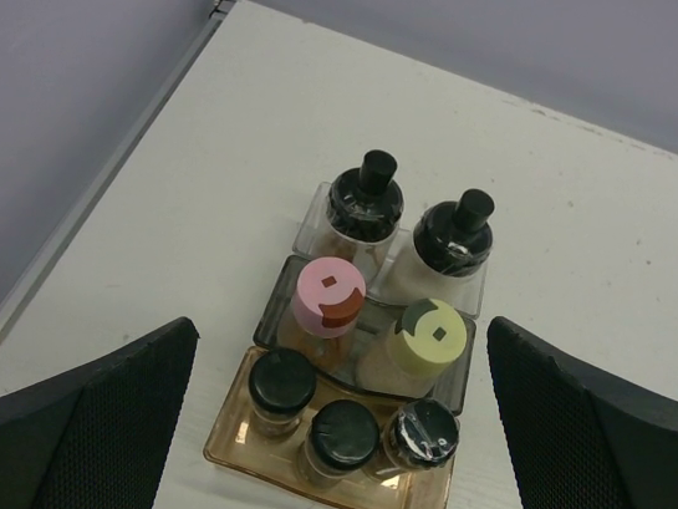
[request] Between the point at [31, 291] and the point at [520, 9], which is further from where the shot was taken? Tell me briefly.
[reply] It would be the point at [520, 9].
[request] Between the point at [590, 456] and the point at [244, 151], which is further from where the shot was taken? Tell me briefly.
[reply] It would be the point at [244, 151].
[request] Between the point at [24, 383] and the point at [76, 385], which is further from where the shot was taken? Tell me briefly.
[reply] It would be the point at [24, 383].
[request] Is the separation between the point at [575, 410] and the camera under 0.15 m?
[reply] yes
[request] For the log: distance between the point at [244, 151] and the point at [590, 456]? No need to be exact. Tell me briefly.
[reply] Best guess: 0.48 m.
